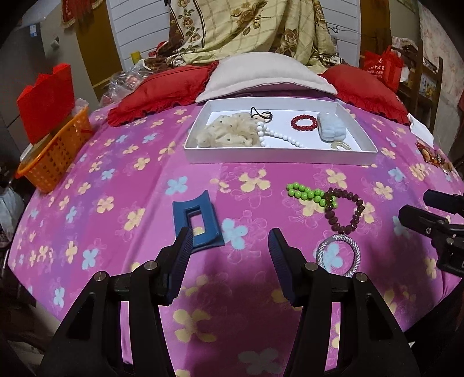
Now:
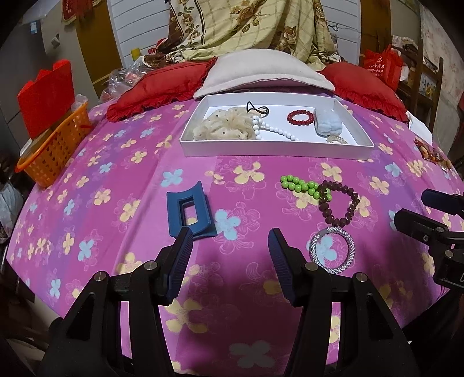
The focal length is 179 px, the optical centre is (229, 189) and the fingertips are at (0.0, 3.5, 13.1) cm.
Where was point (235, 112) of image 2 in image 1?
[239, 117]
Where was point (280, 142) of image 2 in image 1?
[285, 149]
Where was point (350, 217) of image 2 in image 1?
[355, 224]
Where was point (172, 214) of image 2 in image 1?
[178, 224]
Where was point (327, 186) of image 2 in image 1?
[333, 193]
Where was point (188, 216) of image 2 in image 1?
[195, 225]
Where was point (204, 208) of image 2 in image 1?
[211, 218]
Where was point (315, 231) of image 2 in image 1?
[321, 239]
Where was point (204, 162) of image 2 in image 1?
[208, 169]
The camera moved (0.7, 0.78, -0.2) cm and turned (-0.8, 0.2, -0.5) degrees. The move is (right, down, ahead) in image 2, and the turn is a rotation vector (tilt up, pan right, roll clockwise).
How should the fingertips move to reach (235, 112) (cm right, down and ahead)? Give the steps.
Match in image 1: (239, 117)
Lens distortion: small
Corrected for the turn = (239, 117) rotated by (0.8, -0.2, 0.5) degrees = (239, 114)
Parallax in x = 239 - 235 = 4 px, too small to triangulate
Depth by eye ≈ 32.3 cm
Right of the camera ≈ 1.2 cm
Down from the camera ≈ -15.0 cm
Offset = (right, down, depth) - fingertips = (1.2, -15.0, 32.3) - (0.0, 3.5, 13.1) = (1.2, -18.5, 19.2) cm
Between the fingers? no
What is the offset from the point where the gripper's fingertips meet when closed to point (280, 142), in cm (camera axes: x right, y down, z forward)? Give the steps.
Match in image 1: (285, 149)
Lens distortion: small
Corrected for the turn = (285, 149) rotated by (0.8, -0.2, 0.5) degrees = (285, 147)
Parallax in x = 285 - 280 = 5 px, too small to triangulate
Depth by eye ≈ 25.0 cm
Right of the camera ≈ 7.5 cm
Down from the camera ≈ -6.9 cm
Offset = (right, down, depth) - fingertips = (7.5, -6.9, 25.0) - (0.0, 3.5, 13.1) = (7.5, -10.4, 11.9) cm
Between the fingers? no
